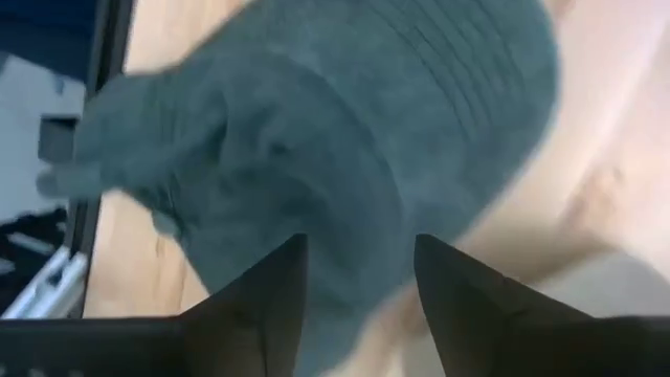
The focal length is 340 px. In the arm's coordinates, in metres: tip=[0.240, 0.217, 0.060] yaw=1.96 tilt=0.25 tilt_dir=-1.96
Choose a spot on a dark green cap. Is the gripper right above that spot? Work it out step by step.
Dark green cap: at (345, 136)
Where the gripper would land: (375, 214)
Offset right in the image ≈ -0.012 m
Offset up in the image ≈ 0.033 m
Image right, in the arm's axes = (cos(yaw), sin(yaw)) = (cos(1.96), sin(1.96)) = (-0.379, 0.925)
Image up, in the arm's axes = (-sin(yaw), cos(yaw)) = (-0.925, -0.379)
Move = offset right × image right + offset up × image up = -0.012 × (-0.379, 0.925) + 0.033 × (-0.925, -0.379) = (-0.026, -0.024) m
New position = tip + move = (0.240, 0.217) + (-0.026, -0.024) = (0.214, 0.193) m
Distance to move = √((-0.026)² + (-0.024)²) = 0.035 m
Lined up (within 0.02 m)? 0.035 ≥ 0.02, so no
